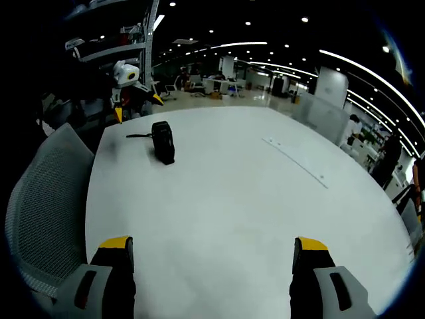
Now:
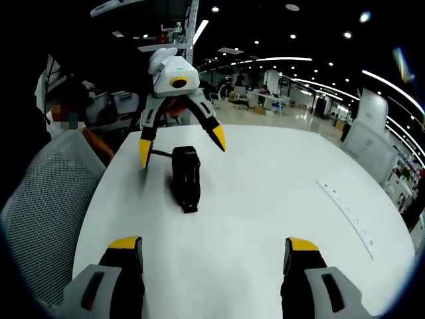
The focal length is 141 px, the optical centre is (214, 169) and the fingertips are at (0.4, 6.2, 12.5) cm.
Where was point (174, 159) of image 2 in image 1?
[154, 132]
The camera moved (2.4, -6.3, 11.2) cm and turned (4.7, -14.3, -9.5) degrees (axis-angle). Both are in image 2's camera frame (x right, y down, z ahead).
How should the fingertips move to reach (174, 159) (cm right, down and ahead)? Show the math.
Same point in image 1: (154, 132)
Lens distortion: too large to triangulate
Depth ≈ 22.6 cm
Right of the camera ≈ -6.6 cm
Down from the camera ≈ -1.7 cm
Offset = (right, down, depth) - fingertips = (-6.6, -1.7, 22.6) - (0.4, 6.2, 12.5) = (-7.0, -7.9, 10.1) cm
Would closing now pinch that exact spot? no
